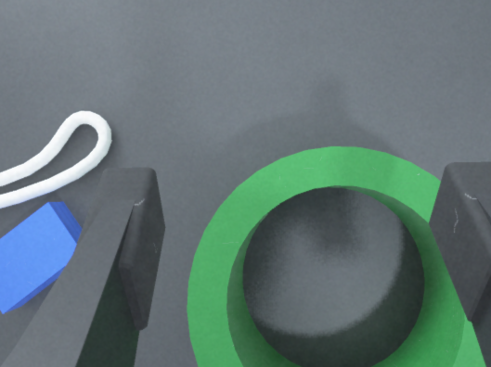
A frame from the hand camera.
the block distance from viewpoint:
19.9 cm
the surface at column 142, row 45 left-right relation to gripper:
left
the roll of tape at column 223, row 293 fingertip range:
6.6 cm
the block lateral displacement from the gripper axis:
left by 10.3 cm
fingertip plane to the surface at column 142, row 45:
12.5 cm
